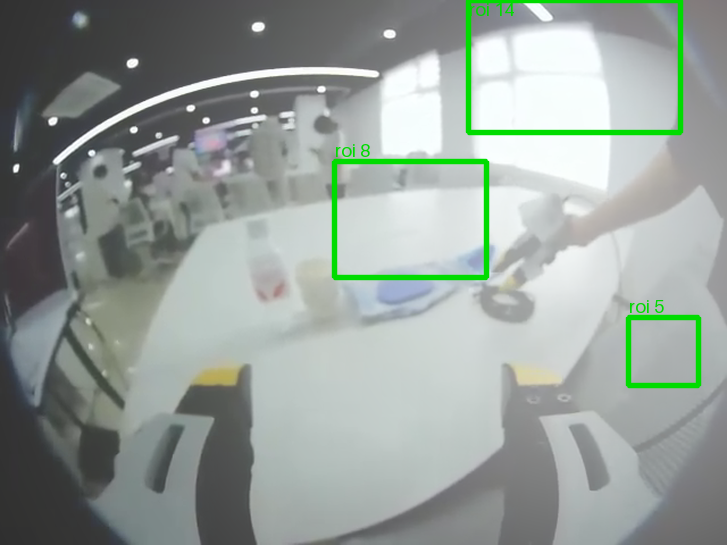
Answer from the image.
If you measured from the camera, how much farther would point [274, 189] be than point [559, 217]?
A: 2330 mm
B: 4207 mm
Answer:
A: 2330 mm
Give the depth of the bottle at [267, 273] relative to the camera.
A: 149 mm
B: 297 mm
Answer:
B: 297 mm
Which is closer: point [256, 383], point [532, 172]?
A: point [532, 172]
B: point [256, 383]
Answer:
B: point [256, 383]
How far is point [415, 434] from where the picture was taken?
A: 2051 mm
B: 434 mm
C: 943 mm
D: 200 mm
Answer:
D: 200 mm
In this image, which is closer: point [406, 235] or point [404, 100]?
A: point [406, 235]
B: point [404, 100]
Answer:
A: point [406, 235]
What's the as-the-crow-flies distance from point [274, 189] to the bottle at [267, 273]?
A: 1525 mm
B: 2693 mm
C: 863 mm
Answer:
B: 2693 mm
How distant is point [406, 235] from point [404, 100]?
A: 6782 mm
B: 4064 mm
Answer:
B: 4064 mm
